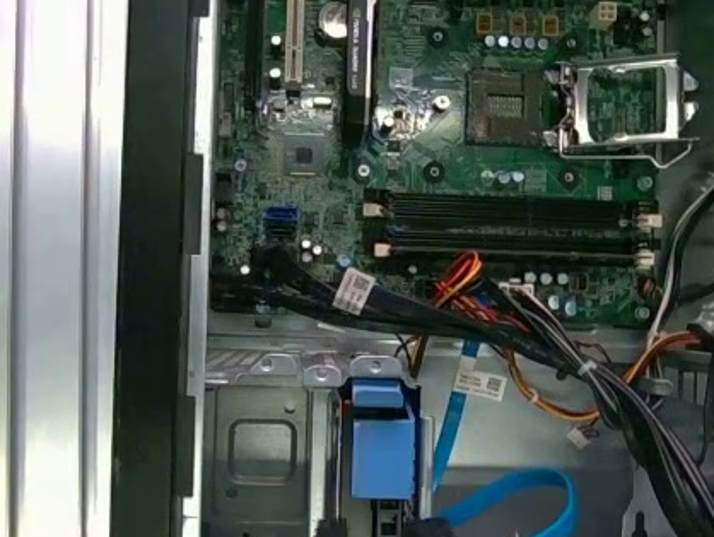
Input: The black harness at (x=614, y=387) — depth?
Output: About 30.9 centimetres
Input: Measure the straight-line distance from the black harness at (x=614, y=387) to the point at (x=467, y=146).
Output: About 14.9 centimetres
Input: How far off is the point at (x=433, y=4) from whoever took this picture?
Output: About 37.9 centimetres
Input: How far from the camera would you say the point at (x=680, y=462) is?
Output: About 28.8 centimetres
Input: Please give distance of the point at (x=173, y=33) from the point at (x=549, y=70).
Output: About 23.9 centimetres
Input: Camera-to-point at (x=173, y=33) range?
Output: About 21.0 centimetres
Input: Please report the distance between the lens and the point at (x=549, y=70).
Output: About 38.1 centimetres
Input: Quick sanity check: the point at (x=508, y=214) more than 70 centimetres out from the camera? (Y/N)
Output: N
